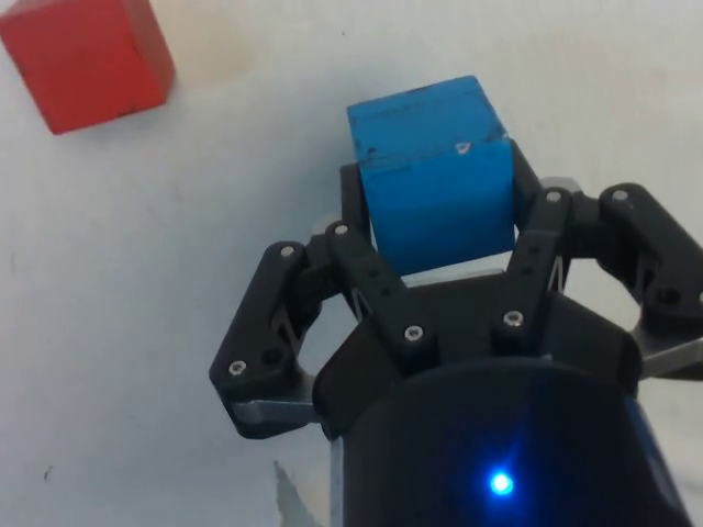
Q1. Compare the depth of the blue cube at (436, 184) and the red cube at (87, 60); which is closer to the camera?
A1. blue cube

Q2. Compare the depth of the surface at (82, 44) and the surface at (243, 456); which is closer to the camera?
A2. surface at (82, 44)

Q3. Compare the depth of the surface at (631, 204) and the surface at (169, 419); which is closer to the camera?
A3. surface at (631, 204)

Q4. Compare the depth of the surface at (669, 416) and the surface at (378, 198); which is closer to the camera?
A4. surface at (378, 198)

Q5. Any idea how far the red cube at (87, 60) is from the blue cube at (436, 184) in m? Round it.
A5. 0.15

Q6. Distance, the surface at (243, 456) to the surface at (631, 204) in m? Round it.
A6. 0.36

Q7. In this picture, how far from the camera is the surface at (447, 418) in m? Round it.
A7. 0.11

